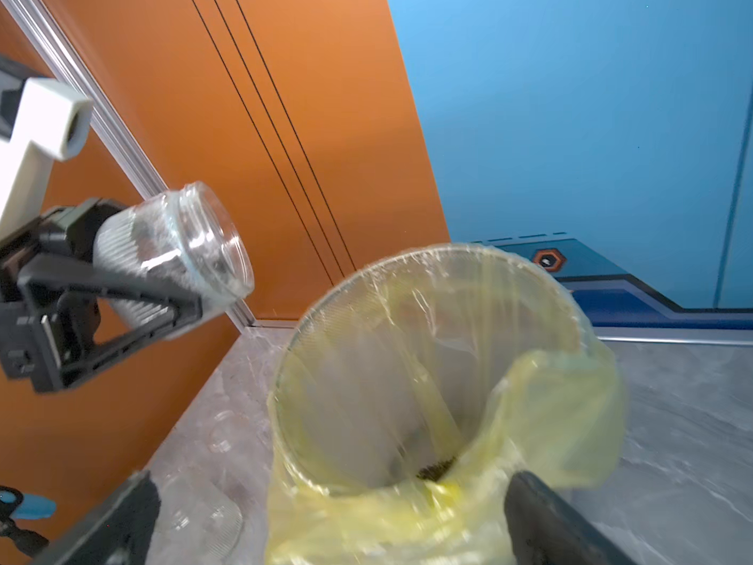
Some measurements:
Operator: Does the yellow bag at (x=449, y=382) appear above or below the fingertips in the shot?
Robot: Above
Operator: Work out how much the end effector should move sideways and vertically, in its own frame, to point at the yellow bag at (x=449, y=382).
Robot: Right 14.0 centimeters, down 20.0 centimeters
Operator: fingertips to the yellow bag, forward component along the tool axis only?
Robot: Approximately 27.6 centimeters
